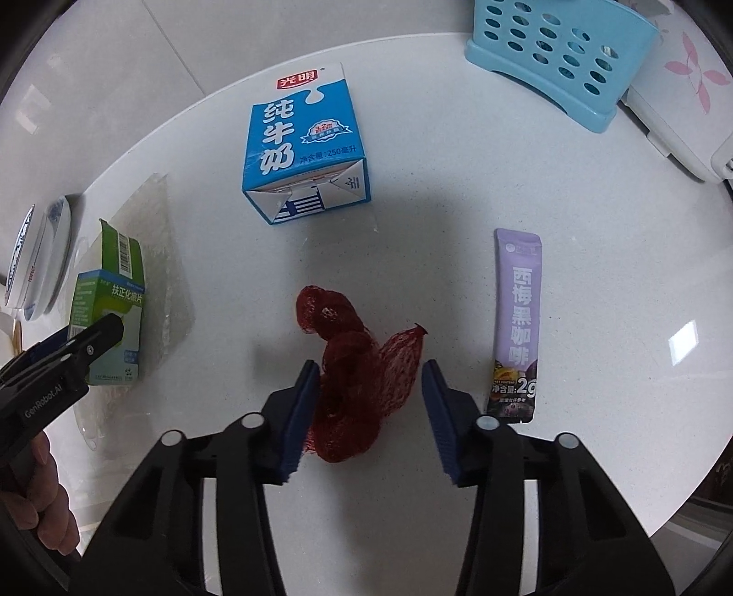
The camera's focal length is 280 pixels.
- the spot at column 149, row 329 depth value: 0.16 meters.
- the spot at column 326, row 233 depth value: 0.16 meters.
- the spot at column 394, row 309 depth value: 0.15 meters.
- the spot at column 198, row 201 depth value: 0.18 meters.
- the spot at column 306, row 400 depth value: 0.09 meters.
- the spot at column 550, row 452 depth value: 0.06 meters.
